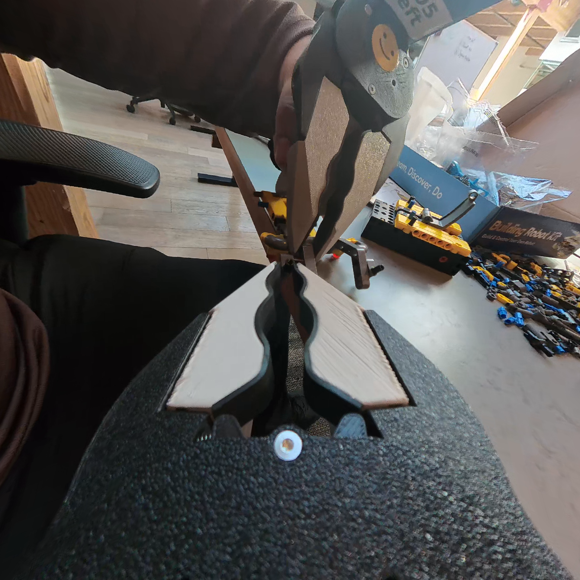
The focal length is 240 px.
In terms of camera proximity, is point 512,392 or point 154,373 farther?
point 512,392

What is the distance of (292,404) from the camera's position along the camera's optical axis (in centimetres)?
12.0

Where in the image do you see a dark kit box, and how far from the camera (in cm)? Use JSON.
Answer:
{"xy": [529, 233], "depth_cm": 32.3}

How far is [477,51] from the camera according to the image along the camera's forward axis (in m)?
2.605

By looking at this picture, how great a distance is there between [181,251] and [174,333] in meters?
1.003

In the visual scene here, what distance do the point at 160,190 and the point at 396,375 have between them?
70.43 inches

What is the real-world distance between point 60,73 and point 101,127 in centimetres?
149.2

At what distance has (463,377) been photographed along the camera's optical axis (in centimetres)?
15.6

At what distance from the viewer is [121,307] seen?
0.801ft

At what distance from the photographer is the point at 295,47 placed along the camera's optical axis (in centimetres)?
18.5

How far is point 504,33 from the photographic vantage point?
13.911 feet

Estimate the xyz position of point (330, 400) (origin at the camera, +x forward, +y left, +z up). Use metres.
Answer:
(0.068, -0.011, -0.031)

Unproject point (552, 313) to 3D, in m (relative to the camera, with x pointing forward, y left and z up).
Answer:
(0.236, -0.255, -0.022)

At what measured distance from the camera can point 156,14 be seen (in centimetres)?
17.2

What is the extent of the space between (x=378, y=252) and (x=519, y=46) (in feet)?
22.922

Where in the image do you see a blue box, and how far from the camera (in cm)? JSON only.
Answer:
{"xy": [439, 184], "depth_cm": 35.8}

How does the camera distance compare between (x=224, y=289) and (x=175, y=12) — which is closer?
(x=175, y=12)

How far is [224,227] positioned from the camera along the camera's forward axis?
140.2 centimetres
